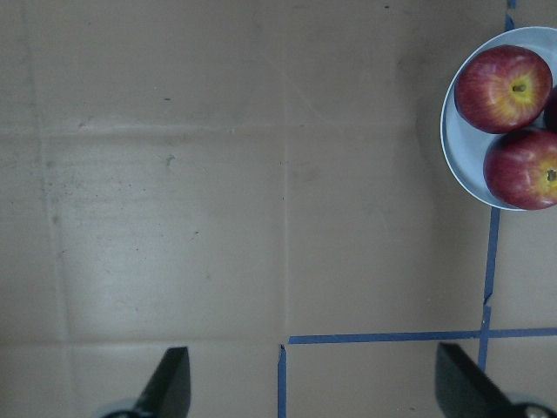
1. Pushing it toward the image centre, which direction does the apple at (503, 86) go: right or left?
left
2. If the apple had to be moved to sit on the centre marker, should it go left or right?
left
